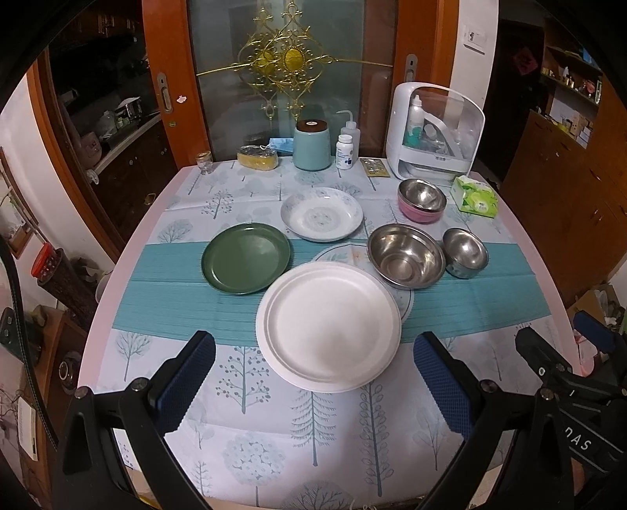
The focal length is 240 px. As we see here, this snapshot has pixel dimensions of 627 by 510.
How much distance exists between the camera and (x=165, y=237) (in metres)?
0.509

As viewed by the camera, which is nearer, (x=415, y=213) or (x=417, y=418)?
(x=417, y=418)

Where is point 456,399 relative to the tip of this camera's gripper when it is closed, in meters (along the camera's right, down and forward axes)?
(0.054, 0.015, -0.063)

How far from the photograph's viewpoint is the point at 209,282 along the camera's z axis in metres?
0.407

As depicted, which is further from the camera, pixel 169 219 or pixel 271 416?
pixel 169 219

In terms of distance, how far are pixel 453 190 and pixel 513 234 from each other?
0.229 metres

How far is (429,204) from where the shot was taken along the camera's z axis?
0.521 m

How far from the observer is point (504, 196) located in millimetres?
1727

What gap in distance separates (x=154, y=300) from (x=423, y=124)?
2.517 ft

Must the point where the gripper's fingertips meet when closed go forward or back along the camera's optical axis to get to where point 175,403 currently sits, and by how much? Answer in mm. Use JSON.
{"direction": "back", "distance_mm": 61}

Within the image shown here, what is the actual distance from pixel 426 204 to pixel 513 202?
1.986 meters

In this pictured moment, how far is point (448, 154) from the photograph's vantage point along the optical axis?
0.545 metres

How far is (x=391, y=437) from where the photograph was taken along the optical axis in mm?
264

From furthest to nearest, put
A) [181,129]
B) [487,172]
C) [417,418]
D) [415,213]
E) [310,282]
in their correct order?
[487,172] → [181,129] → [415,213] → [310,282] → [417,418]

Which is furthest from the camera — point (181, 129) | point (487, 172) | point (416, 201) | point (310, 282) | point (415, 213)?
point (487, 172)

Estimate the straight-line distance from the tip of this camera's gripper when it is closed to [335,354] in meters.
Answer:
0.239

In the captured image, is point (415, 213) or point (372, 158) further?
point (372, 158)

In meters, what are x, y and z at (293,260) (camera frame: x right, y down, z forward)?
(-0.035, -0.011, 0.463)

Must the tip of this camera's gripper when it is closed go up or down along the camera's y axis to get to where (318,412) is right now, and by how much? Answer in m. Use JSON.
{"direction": "down", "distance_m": 0.171}

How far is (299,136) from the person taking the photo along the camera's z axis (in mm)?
592

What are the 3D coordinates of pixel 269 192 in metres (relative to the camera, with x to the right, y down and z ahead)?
(-0.112, -0.193, 0.604)

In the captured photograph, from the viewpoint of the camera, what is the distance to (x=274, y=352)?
1.099ft

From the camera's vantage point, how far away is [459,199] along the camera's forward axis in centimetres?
56.6

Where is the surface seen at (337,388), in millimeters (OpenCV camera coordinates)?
(35, 167, 297)

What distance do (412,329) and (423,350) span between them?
11.75 inches

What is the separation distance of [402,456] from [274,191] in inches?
24.81

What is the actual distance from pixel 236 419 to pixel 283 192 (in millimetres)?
522
